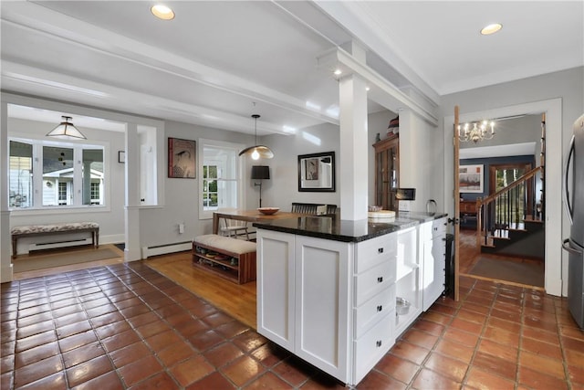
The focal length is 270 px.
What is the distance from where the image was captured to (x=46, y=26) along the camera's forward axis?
2.00 meters

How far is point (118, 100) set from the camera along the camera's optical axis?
359cm

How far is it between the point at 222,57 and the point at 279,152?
337 cm

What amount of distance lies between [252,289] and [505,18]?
3.47 meters

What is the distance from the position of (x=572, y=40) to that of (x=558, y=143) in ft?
3.22

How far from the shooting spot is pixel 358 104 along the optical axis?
2203mm

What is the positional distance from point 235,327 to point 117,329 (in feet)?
3.18

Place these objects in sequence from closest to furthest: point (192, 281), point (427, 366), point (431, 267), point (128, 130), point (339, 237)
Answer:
point (339, 237)
point (427, 366)
point (431, 267)
point (192, 281)
point (128, 130)

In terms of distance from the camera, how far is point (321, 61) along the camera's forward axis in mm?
2082

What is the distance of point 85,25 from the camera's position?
2.12 metres

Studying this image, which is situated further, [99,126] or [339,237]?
[99,126]

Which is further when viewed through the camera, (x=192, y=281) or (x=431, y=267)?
(x=192, y=281)

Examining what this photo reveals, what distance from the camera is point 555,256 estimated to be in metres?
2.90

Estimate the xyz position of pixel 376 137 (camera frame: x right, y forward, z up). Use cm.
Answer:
(136, 434, 93)

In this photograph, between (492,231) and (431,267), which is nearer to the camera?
(431,267)

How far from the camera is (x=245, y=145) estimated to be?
6074 millimetres

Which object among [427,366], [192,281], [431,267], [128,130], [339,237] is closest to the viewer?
[339,237]

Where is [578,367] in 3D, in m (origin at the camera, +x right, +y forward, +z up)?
(1.85, 1.73, -1.11)

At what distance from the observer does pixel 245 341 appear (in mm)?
2068

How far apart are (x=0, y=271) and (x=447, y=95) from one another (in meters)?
6.02

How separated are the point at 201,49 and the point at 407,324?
299cm

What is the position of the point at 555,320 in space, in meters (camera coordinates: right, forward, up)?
(2.29, 2.35, -1.09)

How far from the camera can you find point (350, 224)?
1.96m
